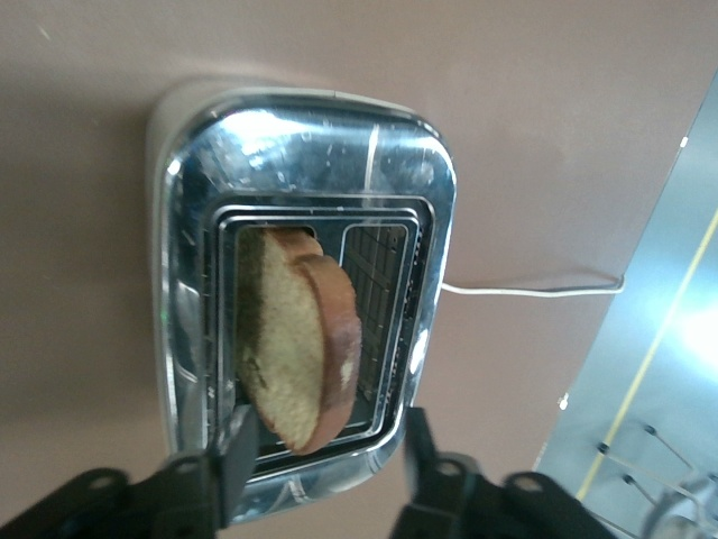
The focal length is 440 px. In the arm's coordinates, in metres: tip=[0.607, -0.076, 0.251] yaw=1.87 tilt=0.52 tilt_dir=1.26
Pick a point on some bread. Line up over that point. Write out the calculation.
Bread: at (297, 320)
Where the gripper would land: (306, 384)
Error right in the image ≈ 0.002 m
Error up in the image ≈ 0.026 m
Image right, in the arm's axes = (cos(yaw), sin(yaw)) = (cos(1.87), sin(1.87)) = (-0.295, 0.956)
Image up, in the arm's axes = (-sin(yaw), cos(yaw)) = (-0.956, -0.295)
Move = error right · image right + error up · image up = 0.002 · (-0.295, 0.956) + 0.026 · (-0.956, -0.295) = (-0.025, -0.006) m
Target = tip + move = (0.607, -0.076) + (-0.025, -0.006) = (0.582, -0.082) m
Length of the move = √((-0.025)² + (-0.006)²) = 0.026 m
Already lined up (within 0.02 m)? 0.026 ≥ 0.02, so no
